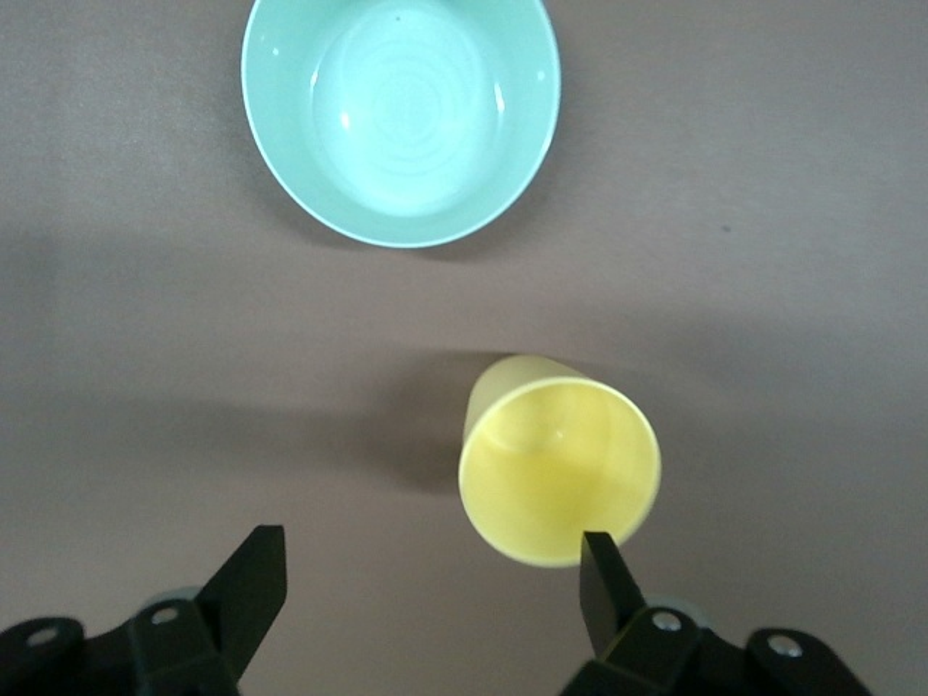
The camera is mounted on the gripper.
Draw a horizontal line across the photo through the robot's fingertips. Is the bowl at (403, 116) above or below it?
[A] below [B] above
[B] above
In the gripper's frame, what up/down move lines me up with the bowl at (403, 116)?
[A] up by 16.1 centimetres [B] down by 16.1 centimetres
[A] up by 16.1 centimetres
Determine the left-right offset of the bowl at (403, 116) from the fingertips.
Left by 1.9 centimetres.
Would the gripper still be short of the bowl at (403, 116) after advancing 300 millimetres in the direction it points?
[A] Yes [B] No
[B] No
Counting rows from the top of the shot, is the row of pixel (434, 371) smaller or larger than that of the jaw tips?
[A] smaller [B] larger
[A] smaller
